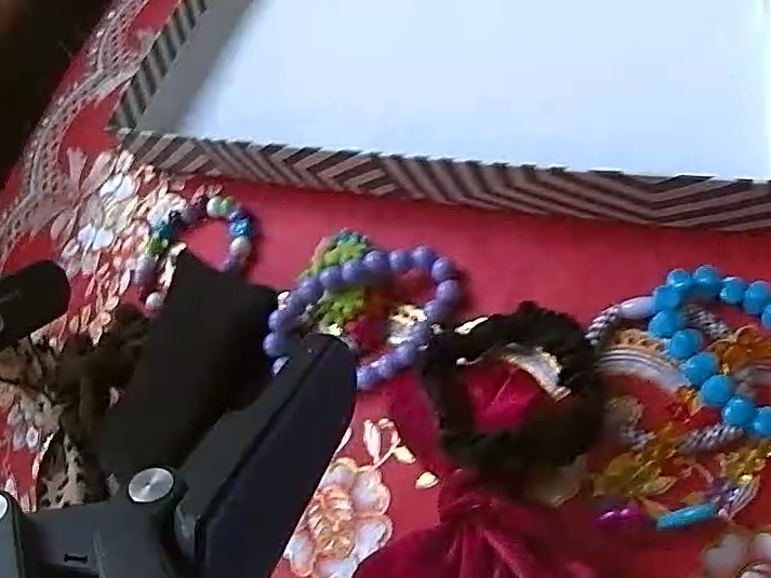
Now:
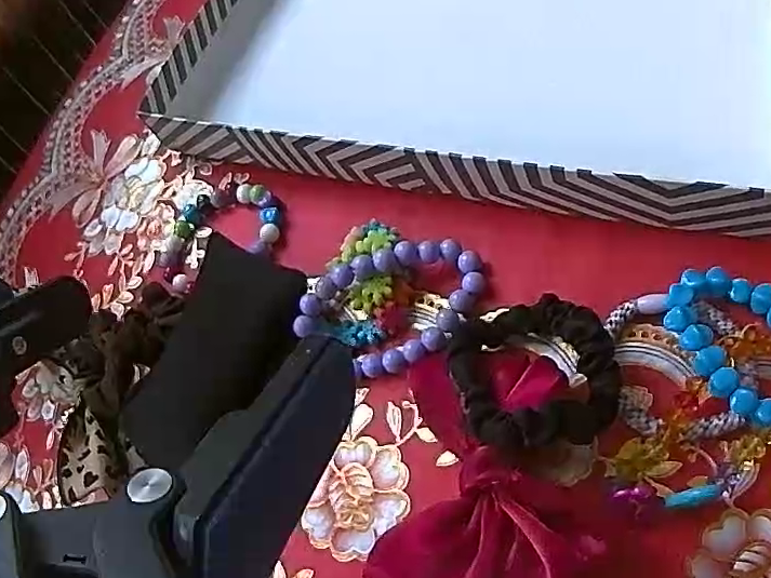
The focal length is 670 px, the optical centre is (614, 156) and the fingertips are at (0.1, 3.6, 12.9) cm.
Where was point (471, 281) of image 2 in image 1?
[446, 291]
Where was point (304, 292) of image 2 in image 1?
[274, 308]
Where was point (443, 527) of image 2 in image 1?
[424, 554]
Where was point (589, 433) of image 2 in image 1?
[575, 450]
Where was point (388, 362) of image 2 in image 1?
[363, 379]
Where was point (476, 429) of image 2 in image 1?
[451, 451]
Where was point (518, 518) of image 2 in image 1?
[499, 544]
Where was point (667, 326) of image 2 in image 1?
[654, 332]
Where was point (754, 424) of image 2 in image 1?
[751, 435]
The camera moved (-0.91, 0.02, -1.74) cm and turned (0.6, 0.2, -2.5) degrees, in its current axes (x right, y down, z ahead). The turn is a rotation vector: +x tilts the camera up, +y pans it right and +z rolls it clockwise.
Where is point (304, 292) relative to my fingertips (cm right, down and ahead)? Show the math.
Same point in image 1: (274, 308)
Lens distortion: too large to triangulate
Depth by eye ≈ 24.6 cm
Right of the camera ≈ -12.5 cm
Down from the camera ≈ 5.5 cm
Offset = (right, down, depth) − fingertips = (-12.5, 5.5, 24.6) − (0.1, 3.6, 12.9) = (-12.6, 1.9, 11.7) cm
Would closing now pinch that exact spot? no
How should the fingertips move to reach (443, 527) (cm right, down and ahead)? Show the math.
Same point in image 1: (424, 554)
Lens distortion: too large to triangulate
Depth by eye ≈ 19.2 cm
Right of the camera ≈ -5.6 cm
Down from the camera ≈ 12.3 cm
Offset = (right, down, depth) − fingertips = (-5.6, 12.3, 19.2) − (0.1, 3.6, 12.9) = (-5.7, 8.7, 6.3) cm
Would closing now pinch that exact spot? no
